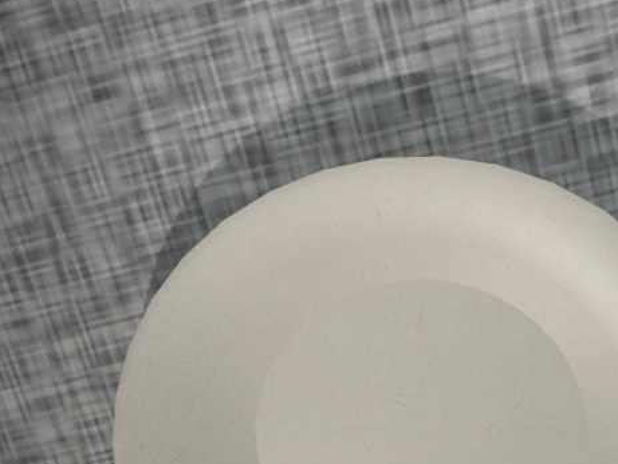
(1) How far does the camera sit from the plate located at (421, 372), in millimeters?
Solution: 275
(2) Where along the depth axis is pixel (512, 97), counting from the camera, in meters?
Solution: 0.25
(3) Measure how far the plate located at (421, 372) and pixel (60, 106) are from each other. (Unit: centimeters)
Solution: 14
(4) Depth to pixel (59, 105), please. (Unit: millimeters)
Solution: 275
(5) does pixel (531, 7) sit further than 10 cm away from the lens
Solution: yep
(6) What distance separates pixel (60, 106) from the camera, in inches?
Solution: 11
